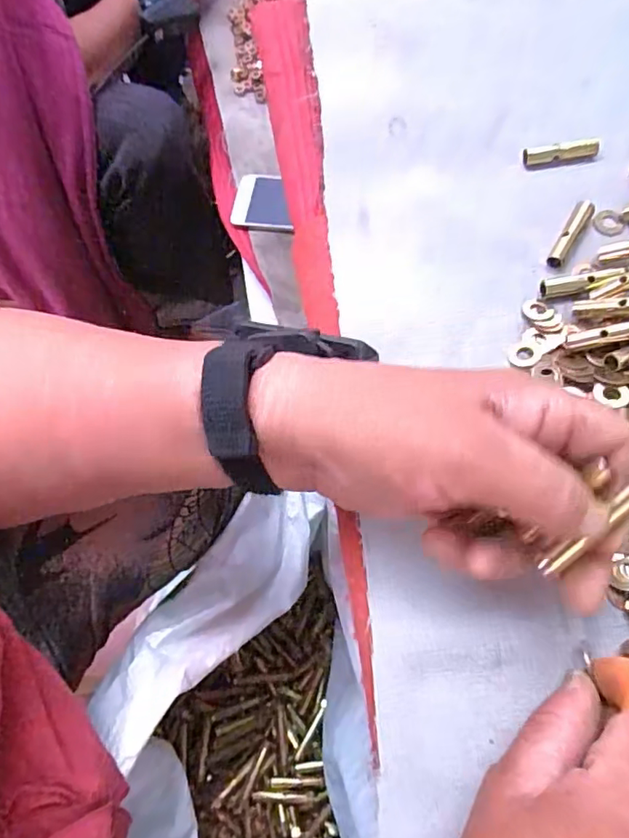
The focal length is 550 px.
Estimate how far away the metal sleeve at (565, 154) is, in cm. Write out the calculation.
Endpoints: (521, 160), (600, 148)
Physical size ≈ 4.8 cm
Apparent size = sqrt((600 - 521)^2 + (160 - 148)^2) = 80 px
Depth = focal length * physical size / apparent size = 550 * 4.8 / 80 = 33.0 cm
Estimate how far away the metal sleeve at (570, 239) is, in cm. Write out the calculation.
Endpoints: (590, 201), (551, 268)
Physical size ≈ 4.3 cm
Apparent size = sqrt((590 - 551)^2 + (268 - 201)^2) = 78 px
Depth = focal length * physical size / apparent size = 550 * 4.3 / 78 = 30.3 cm
